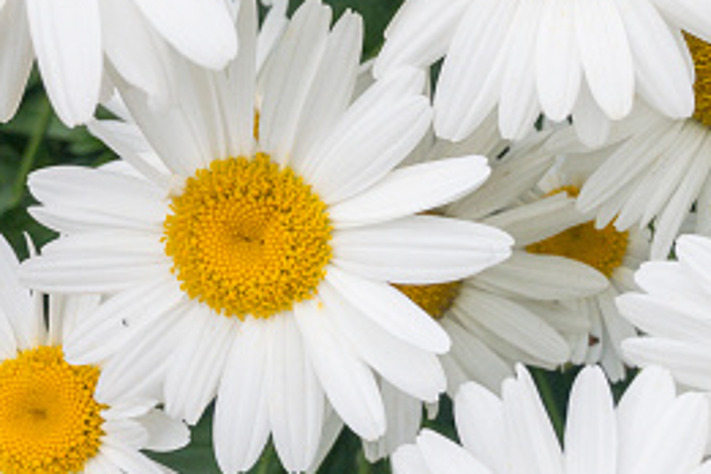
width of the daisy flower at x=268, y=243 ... 59mm
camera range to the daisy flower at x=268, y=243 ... 330mm
